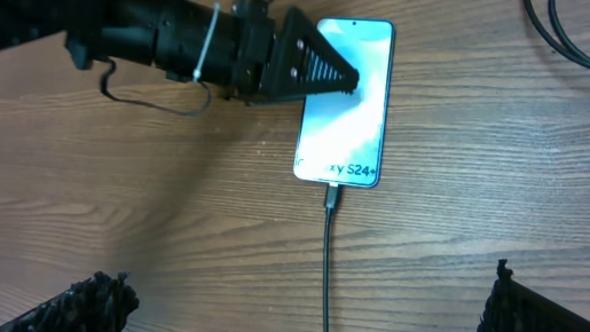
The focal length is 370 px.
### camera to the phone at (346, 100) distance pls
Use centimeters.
34.5 centimeters

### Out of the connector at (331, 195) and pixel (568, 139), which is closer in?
Pixel (568, 139)

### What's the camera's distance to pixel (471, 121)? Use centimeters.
30.2 centimeters

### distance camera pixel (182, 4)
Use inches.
10.3 inches

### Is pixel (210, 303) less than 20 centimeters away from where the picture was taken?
Nope

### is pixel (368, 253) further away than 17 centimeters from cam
Yep

